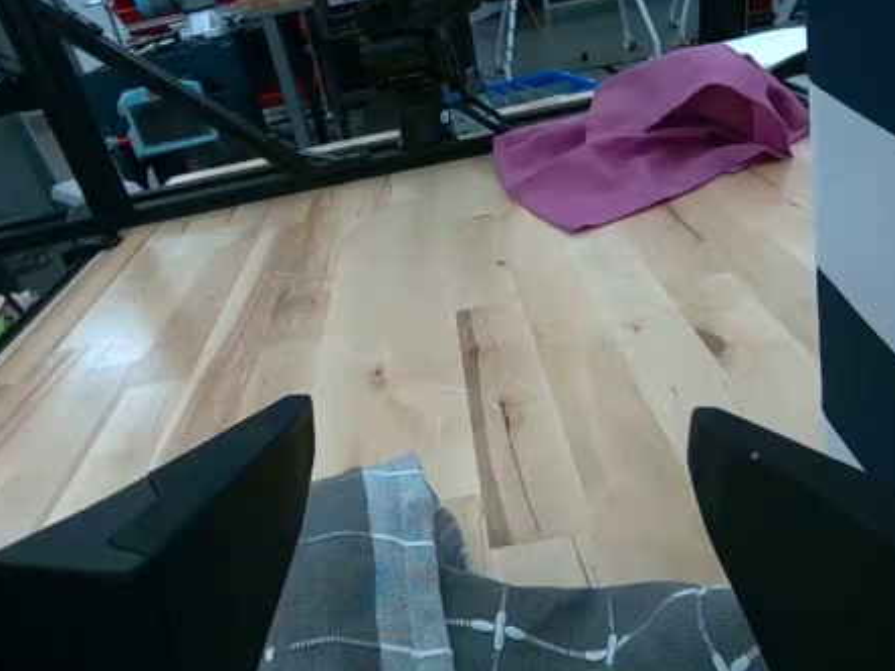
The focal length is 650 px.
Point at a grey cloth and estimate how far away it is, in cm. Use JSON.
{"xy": [388, 611], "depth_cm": 19.1}
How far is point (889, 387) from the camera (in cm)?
17.8
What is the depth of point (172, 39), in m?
1.58
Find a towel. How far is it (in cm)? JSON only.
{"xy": [693, 116], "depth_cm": 48.5}
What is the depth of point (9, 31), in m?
0.56
